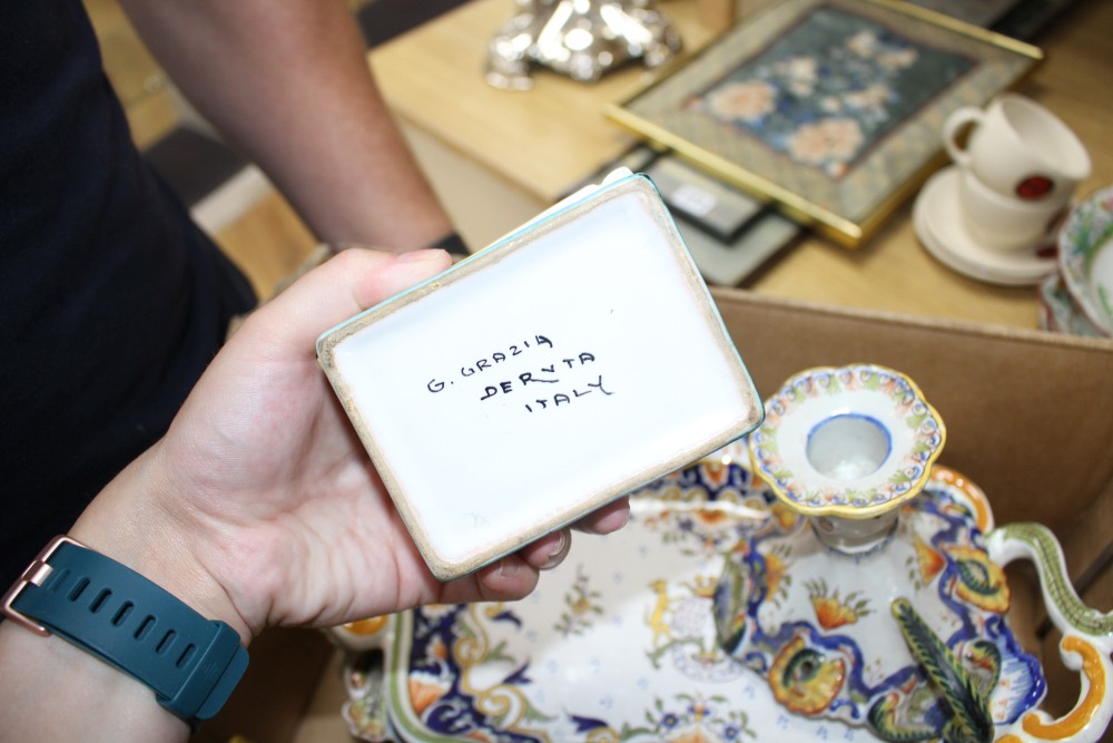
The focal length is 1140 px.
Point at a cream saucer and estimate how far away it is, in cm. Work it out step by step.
Position in the image: (961, 243)
Opposite edges: (916, 198), (1033, 284)
Size in the image = √((1033 - 916)² + (284 - 198)²) = 145 px
Real size ≈ 11.0 cm
Distance from the camera = focal length · real size / size in the image = 1140 · 11.0 / 145 = 86.5 cm
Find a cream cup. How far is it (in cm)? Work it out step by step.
Position in the image: (1018, 149)
Opposite edges: (945, 120), (1087, 176)
Size in the image = √((1087 - 945)² + (176 - 120)²) = 153 px
Real size ≈ 10.9 cm
Distance from the camera = focal length · real size / size in the image = 1140 · 10.9 / 153 = 81.2 cm
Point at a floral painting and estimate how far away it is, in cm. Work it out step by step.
Position in the image: (831, 89)
Opposite edges: (691, 109), (974, 60)
Size in the image = √((974 - 691)² + (109 - 60)²) = 287 px
Real size ≈ 24.7 cm
Distance from the camera = focal length · real size / size in the image = 1140 · 24.7 / 287 = 98.1 cm
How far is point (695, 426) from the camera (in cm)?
55.2
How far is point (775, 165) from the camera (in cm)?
93.1
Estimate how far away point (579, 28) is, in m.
1.118
